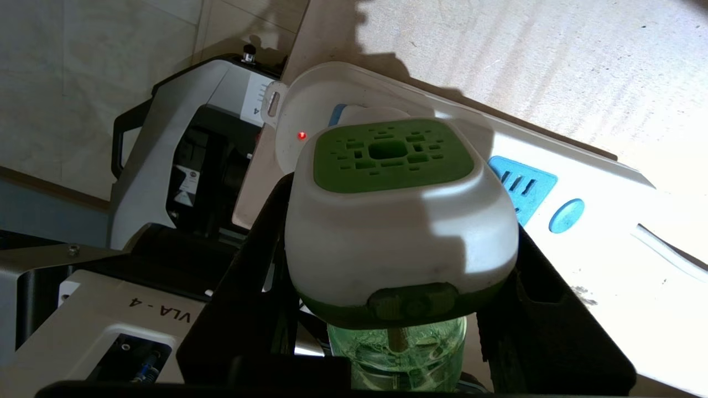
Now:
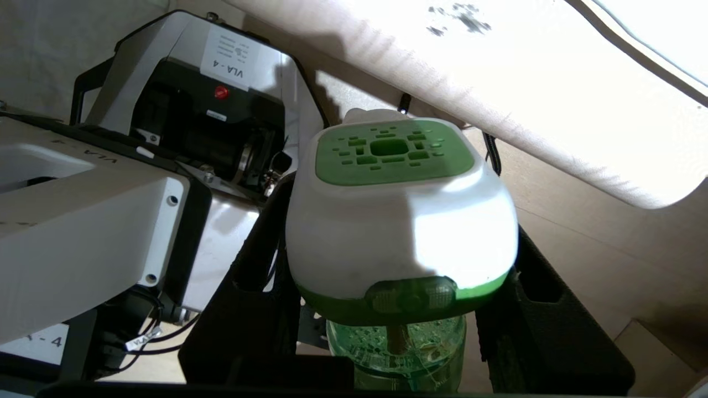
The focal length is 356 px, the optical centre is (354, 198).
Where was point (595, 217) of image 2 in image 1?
hidden
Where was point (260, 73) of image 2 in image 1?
hidden
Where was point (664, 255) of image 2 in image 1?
hidden
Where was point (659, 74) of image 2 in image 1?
out of view
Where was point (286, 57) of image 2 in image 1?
hidden
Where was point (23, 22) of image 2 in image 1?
[54, 39]
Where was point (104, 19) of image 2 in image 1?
[133, 36]
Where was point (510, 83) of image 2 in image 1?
[615, 337]
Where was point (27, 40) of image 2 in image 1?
[59, 57]
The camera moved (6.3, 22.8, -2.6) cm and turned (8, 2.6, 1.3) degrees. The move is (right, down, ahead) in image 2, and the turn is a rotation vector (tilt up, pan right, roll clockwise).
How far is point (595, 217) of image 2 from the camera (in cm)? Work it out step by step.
Same point in image 1: hidden, so can't triangulate
Depth ≈ 133.8 cm
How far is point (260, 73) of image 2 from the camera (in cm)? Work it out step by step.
Same point in image 1: hidden, so can't triangulate
Depth ≈ 83.9 cm
